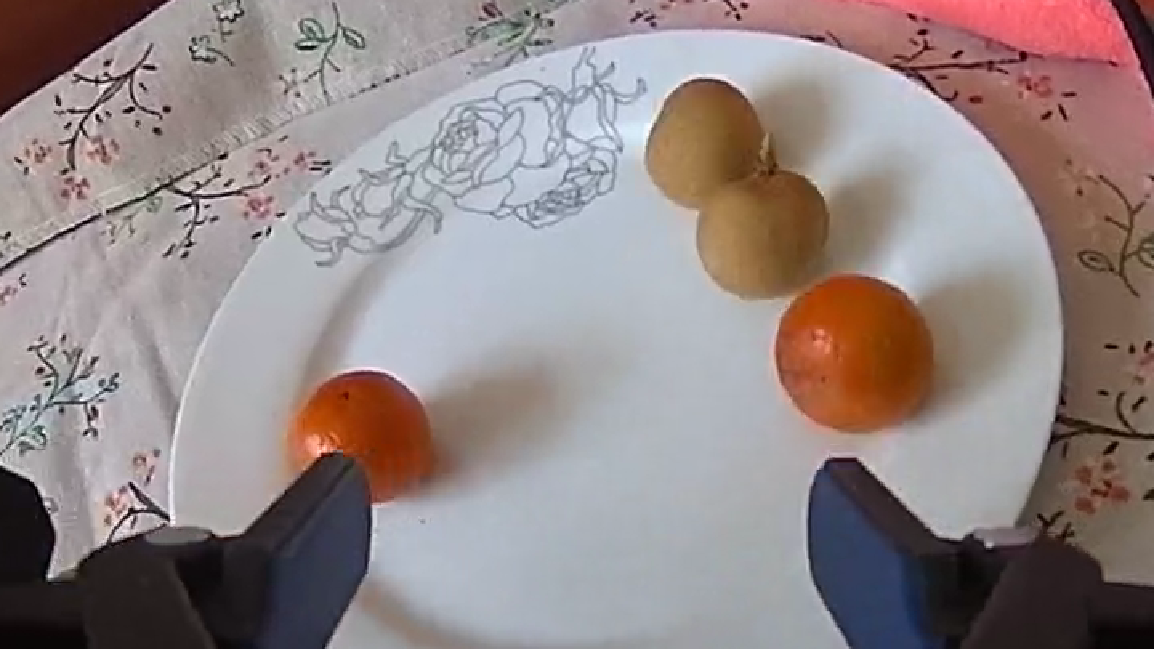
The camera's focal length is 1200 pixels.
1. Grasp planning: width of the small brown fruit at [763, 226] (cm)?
2.8
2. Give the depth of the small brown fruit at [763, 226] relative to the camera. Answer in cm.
25.7
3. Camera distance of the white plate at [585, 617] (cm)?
22.4
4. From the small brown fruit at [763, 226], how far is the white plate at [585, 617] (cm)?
9.1
